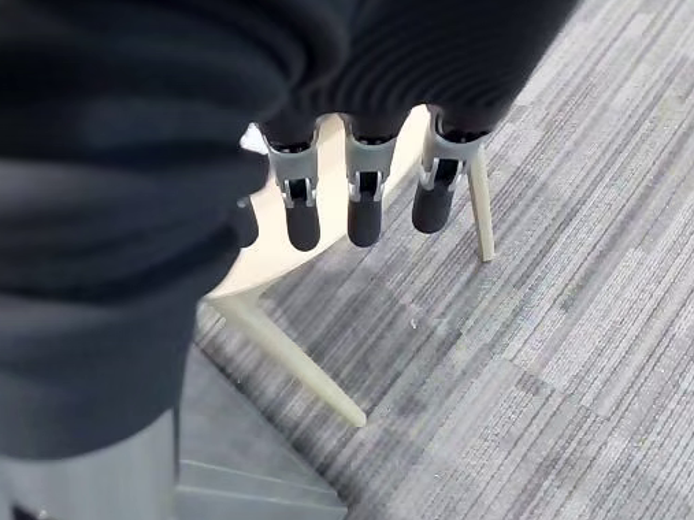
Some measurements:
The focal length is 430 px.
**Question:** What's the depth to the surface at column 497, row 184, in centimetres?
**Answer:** About 78.3 centimetres.

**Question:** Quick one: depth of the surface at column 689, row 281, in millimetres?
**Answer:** About 611 millimetres.

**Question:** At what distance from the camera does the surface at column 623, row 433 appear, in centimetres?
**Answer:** About 54.0 centimetres.

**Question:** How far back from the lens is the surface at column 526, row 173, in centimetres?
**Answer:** About 77.6 centimetres.

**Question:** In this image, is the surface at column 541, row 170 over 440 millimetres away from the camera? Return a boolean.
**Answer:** True

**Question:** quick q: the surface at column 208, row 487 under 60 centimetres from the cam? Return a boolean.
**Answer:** True

